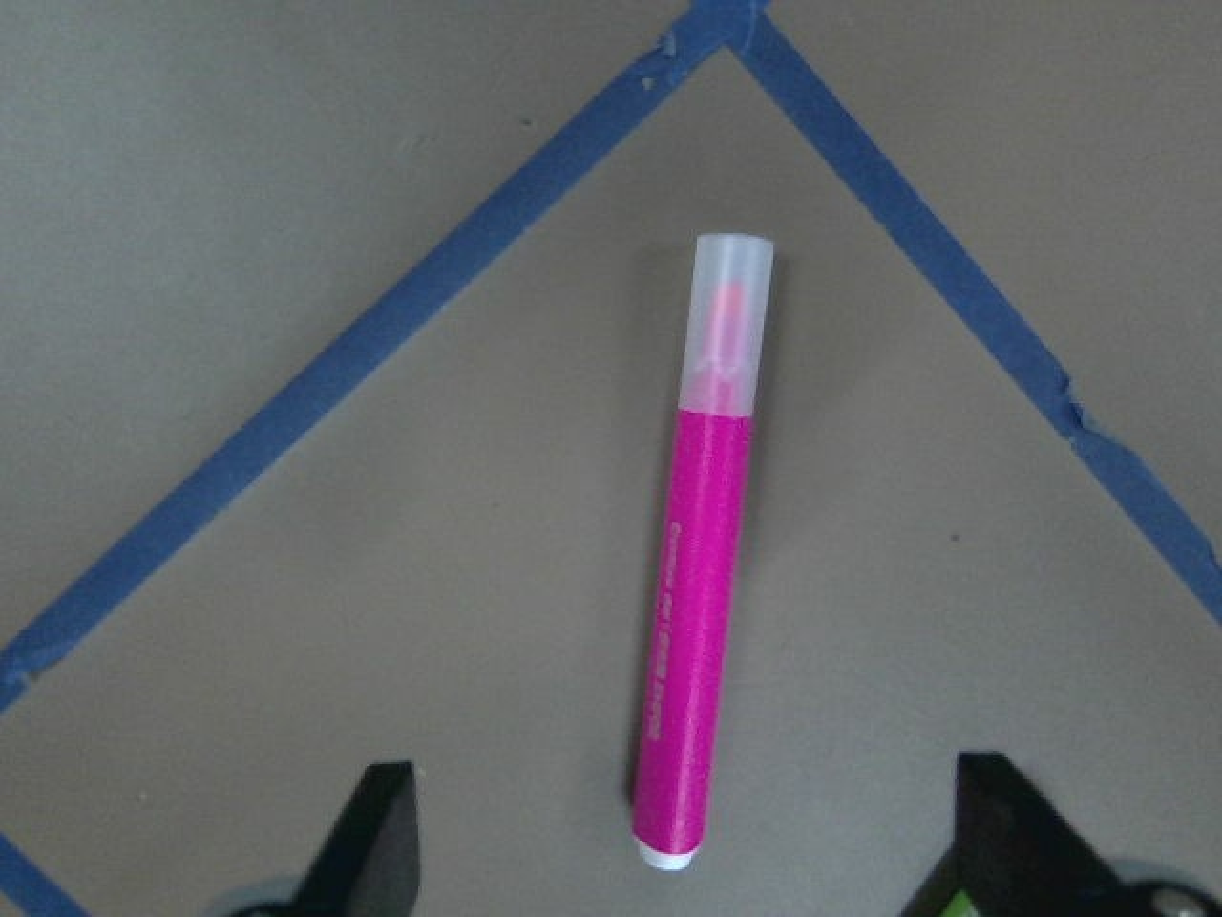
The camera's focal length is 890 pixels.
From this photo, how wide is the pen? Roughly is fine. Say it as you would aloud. Fifteen millimetres.
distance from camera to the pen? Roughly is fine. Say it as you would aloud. One hundred eighty-four millimetres.
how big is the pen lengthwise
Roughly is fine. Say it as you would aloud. One hundred thirty-four millimetres.
